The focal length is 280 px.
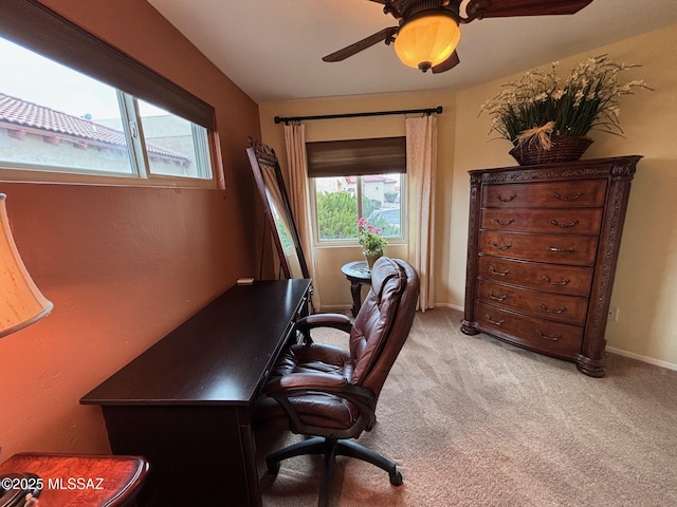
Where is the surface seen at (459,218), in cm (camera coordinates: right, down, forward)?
(132, -39, 307)

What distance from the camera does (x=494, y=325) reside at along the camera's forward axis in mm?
2490

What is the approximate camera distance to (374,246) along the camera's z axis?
274 cm

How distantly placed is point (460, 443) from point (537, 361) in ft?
3.79

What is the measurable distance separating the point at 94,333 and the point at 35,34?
107 centimetres

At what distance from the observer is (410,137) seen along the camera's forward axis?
115 inches

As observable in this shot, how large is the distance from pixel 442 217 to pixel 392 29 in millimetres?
2217

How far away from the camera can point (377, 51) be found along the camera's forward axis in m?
2.02

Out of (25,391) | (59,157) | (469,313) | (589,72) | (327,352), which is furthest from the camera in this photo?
(469,313)

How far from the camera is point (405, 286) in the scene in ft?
3.68

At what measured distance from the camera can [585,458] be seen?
4.73ft

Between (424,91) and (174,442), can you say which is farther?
(424,91)

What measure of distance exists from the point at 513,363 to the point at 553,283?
70 cm

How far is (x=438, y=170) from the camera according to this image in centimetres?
308

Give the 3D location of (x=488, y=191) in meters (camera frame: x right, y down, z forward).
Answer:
(1.25, -0.52, 2.35)

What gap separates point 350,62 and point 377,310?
6.44ft

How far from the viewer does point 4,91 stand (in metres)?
0.91

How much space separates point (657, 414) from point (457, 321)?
4.78 feet

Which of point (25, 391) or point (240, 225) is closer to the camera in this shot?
point (25, 391)

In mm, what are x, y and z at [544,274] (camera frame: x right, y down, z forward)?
(1570, 157, 2145)

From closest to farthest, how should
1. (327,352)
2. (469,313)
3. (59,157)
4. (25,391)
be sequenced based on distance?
(25,391) < (59,157) < (327,352) < (469,313)

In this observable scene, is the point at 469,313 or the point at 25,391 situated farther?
the point at 469,313

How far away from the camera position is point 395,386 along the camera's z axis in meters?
2.05
